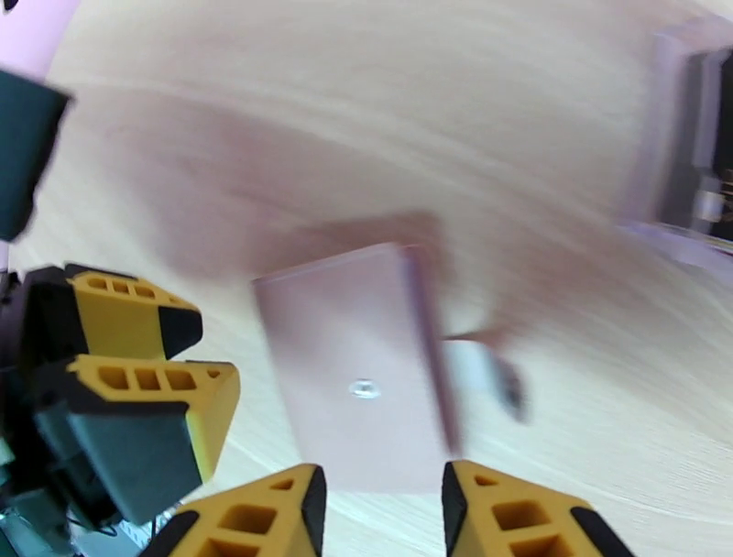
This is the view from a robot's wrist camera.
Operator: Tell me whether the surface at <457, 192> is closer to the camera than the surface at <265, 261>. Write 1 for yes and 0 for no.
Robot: 1
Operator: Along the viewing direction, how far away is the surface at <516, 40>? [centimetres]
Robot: 13.2 centimeters
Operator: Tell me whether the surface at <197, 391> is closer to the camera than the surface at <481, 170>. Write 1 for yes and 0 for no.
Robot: 1
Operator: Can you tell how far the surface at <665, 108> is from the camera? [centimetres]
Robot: 11.2 centimeters
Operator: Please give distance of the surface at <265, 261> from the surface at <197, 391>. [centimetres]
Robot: 8.8 centimeters
